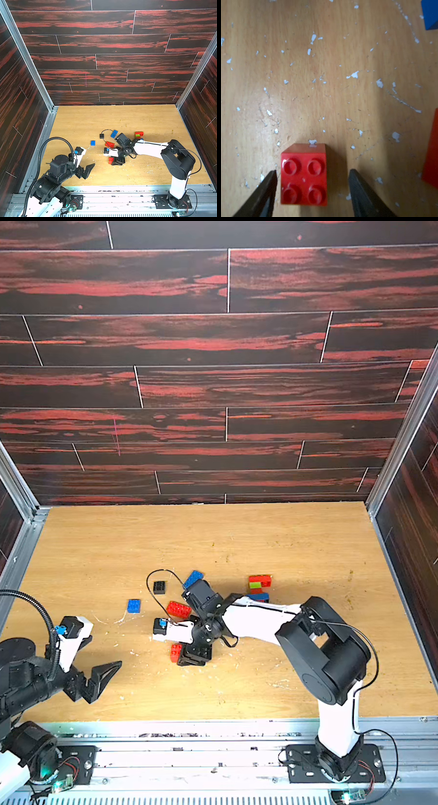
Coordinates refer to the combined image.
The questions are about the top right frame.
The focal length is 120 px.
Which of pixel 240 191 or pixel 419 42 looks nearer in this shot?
pixel 240 191

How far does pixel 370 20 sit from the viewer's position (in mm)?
137

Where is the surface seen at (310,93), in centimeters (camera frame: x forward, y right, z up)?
(12.4, -2.1, 1.4)

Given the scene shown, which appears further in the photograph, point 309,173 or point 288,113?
point 288,113

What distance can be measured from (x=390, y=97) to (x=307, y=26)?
4.37 inches

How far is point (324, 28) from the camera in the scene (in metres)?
0.132

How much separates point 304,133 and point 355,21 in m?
0.121

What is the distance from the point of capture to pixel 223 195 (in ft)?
0.350

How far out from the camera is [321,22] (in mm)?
133

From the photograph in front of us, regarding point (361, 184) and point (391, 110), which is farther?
point (391, 110)

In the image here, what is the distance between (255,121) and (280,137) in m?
0.030

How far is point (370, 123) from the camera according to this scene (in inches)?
4.93

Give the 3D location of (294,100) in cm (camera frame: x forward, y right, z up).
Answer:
(12.2, -3.7, 0.8)

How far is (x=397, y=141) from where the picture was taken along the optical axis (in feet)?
0.412

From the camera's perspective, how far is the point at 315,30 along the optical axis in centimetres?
13.1

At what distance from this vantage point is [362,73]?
0.130 metres

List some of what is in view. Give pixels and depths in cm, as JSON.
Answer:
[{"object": "table", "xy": [246, 94], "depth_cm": 11.8}, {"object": "red square brick", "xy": [303, 178], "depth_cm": 7.8}]
